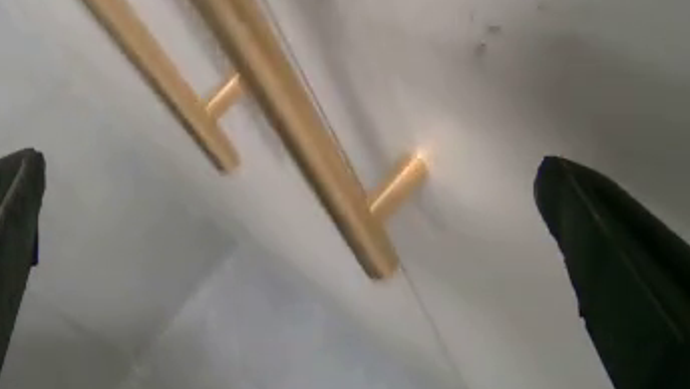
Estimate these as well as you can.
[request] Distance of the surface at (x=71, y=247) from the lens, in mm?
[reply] 709 mm, roughly.
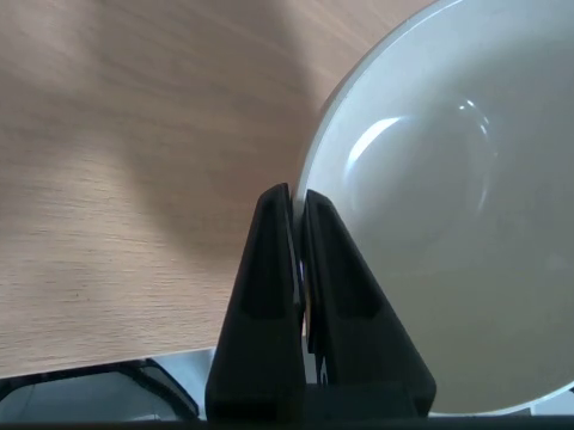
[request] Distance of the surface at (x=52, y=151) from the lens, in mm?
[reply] 110 mm, roughly.
